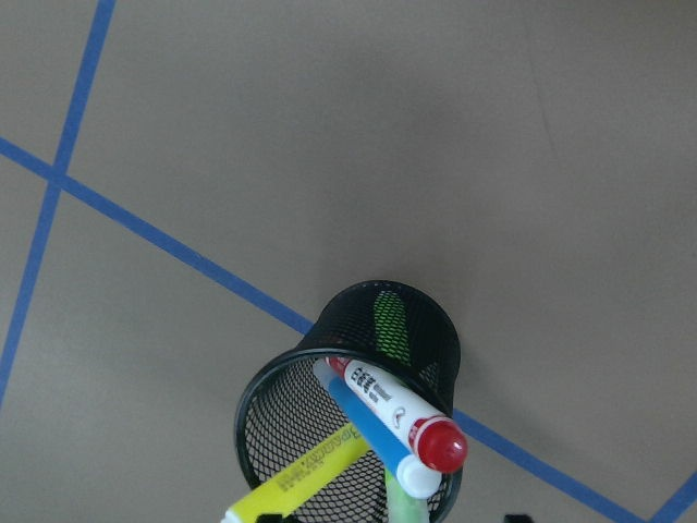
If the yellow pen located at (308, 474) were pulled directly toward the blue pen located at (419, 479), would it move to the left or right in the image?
right
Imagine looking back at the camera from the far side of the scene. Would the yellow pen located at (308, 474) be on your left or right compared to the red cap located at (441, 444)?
right
